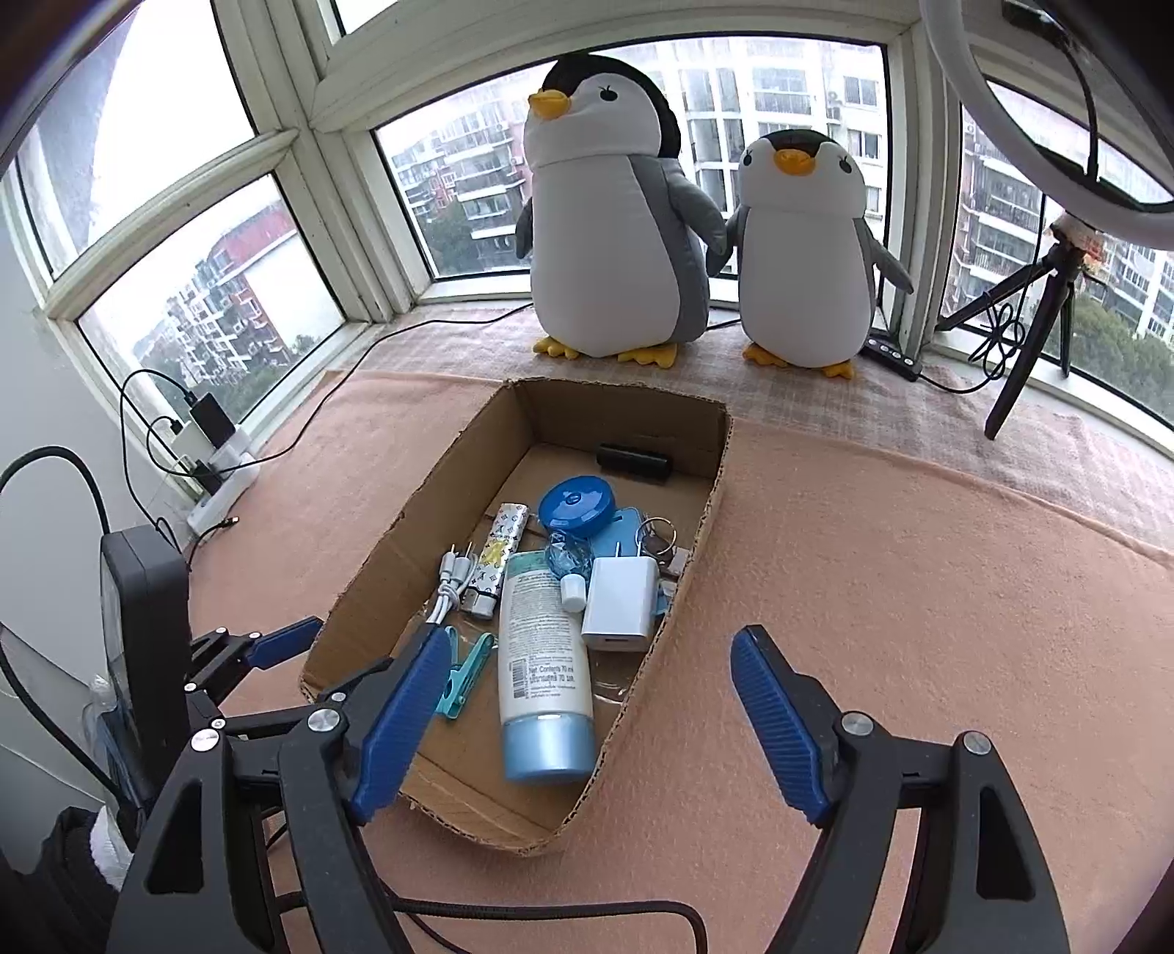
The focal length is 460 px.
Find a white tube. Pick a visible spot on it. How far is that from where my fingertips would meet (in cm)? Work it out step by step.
Where the fingertips would meet: at (593, 634), depth ≈ 12.9 cm
White tube: at (544, 661), depth ≈ 21.6 cm
Ahead = object depth - fingertip depth = 21.6 - 12.9 = 8.7 cm
Right of the fingertips ≈ -2.4 cm
Down from the fingertips ≈ 3.9 cm
Distance = √(ahead² + right² + down²) = √(8.7² + (-2.4)² + 3.9²) = 9.8 cm
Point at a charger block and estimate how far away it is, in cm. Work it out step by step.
Position in the image: (621, 606)
Opposite edges: (587, 598), (655, 605)
Size in the image = √((655 - 587)² + (605 - 598)²) = 68 px
Actual size ≈ 3.6 cm
Depth = focal length × actual size / size in the image = 460 × 3.6 / 68 = 24.4 cm
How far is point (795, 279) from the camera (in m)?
0.303
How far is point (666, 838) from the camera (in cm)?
18.1
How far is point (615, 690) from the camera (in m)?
0.231
